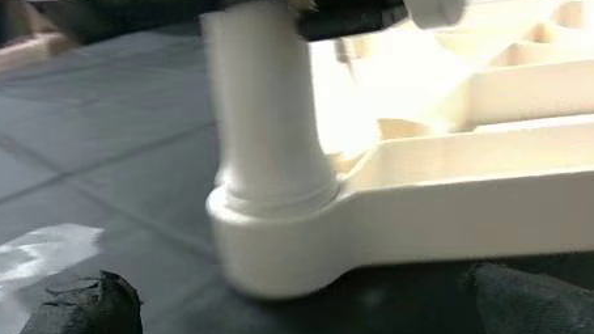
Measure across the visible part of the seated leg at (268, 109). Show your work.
Real span ≈ 3.8 cm
Edges: (217, 121), (313, 100)
Span in pixels = √((313 - 217)² + (121 - 100)²) = 98 px
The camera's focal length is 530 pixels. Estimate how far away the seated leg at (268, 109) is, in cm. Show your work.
Distance from the camera = focal length × real span / span in pixels = 530 × 3.8 / 98 = 20.6 cm
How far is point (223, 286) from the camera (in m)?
0.242
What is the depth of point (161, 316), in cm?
22.7
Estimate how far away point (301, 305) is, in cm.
22.4
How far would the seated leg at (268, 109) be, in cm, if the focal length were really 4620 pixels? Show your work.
Distance from the camera = focal length × real span / span in pixels = 4620 × 3.8 / 98 = 179.1 cm
